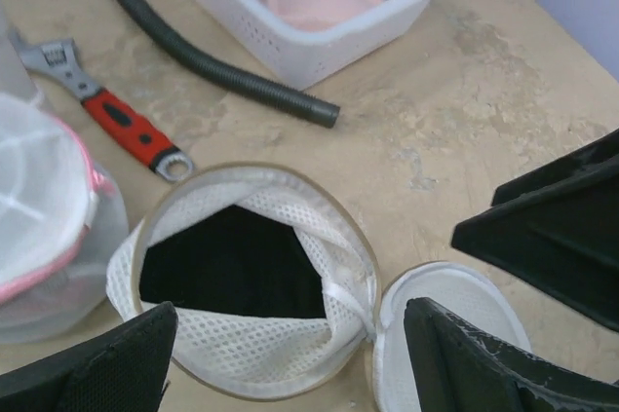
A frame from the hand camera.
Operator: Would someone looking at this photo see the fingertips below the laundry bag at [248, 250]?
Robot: yes
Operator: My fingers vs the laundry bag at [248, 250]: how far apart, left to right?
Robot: left by 1.7 in
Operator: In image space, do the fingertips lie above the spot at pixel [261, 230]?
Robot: no
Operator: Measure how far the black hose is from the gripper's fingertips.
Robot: 13.6 in
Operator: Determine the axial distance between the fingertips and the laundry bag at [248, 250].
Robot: 4.5 in
